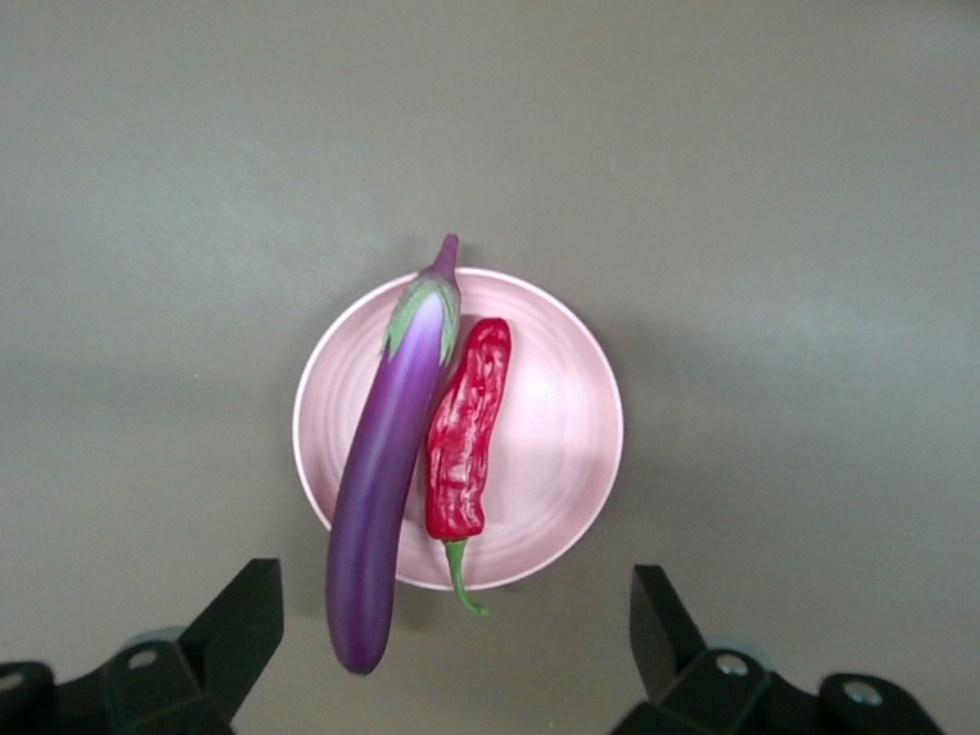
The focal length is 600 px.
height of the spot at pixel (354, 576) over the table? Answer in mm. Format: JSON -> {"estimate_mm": 72}
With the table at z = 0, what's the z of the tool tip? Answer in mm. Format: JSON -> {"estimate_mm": 221}
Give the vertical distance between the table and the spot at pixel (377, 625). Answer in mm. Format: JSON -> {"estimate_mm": 68}
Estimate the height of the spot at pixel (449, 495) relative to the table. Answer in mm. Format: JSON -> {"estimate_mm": 44}
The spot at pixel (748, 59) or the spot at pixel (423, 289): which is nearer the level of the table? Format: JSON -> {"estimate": "spot at pixel (748, 59)"}
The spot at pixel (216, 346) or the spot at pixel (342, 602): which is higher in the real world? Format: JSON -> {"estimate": "spot at pixel (342, 602)"}
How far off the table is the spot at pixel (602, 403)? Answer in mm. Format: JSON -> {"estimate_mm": 20}
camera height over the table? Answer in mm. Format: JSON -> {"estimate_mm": 377}
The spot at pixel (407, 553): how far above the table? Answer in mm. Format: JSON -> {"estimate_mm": 15}
